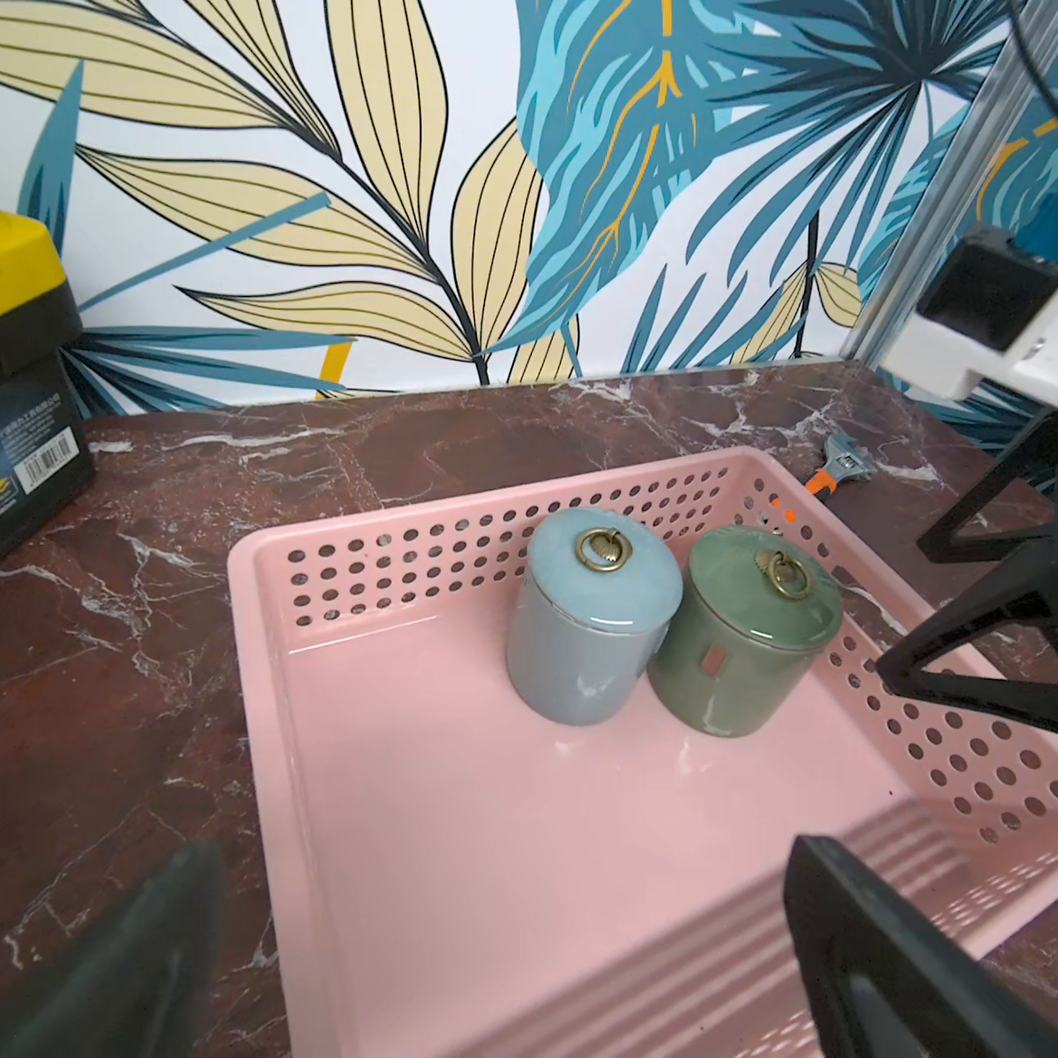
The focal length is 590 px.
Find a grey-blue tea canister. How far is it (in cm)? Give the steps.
Position in the image: (601, 585)
Endpoints: (521, 590), (657, 647)
Apparent span = sqrt((657 - 521)**2 + (647 - 590)**2) = 147 px
Physical span ~ 7.1 cm
Depth = focal length * physical span / apparent span = 590 * 7.1 / 147 = 28.5 cm
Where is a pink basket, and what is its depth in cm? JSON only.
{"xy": [525, 879], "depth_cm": 27.2}
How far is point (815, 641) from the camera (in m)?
0.29
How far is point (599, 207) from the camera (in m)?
0.54
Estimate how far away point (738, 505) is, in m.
0.42
